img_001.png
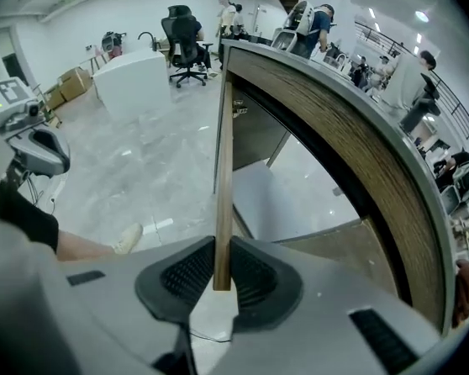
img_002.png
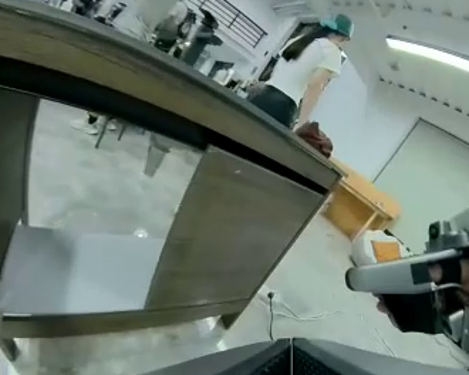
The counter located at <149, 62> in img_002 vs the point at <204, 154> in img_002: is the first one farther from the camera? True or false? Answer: False.
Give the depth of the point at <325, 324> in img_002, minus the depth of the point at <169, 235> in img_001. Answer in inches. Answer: 13.7 inches.
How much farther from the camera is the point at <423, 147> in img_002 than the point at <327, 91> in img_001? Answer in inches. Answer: 110.3 inches.
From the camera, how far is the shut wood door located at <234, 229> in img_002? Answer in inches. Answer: Approximately 19.7 inches.
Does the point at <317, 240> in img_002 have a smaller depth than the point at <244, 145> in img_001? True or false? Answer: False.
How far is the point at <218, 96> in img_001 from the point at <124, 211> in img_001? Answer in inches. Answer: Approximately 67.0 inches.
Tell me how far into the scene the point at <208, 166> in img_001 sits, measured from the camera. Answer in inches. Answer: Approximately 36.9 inches.
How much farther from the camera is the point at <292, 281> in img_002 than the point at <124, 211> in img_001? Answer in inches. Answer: 24.8 inches.
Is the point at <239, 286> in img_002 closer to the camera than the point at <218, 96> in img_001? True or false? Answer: True.
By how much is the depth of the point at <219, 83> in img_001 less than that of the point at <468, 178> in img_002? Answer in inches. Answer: 19.8 inches.
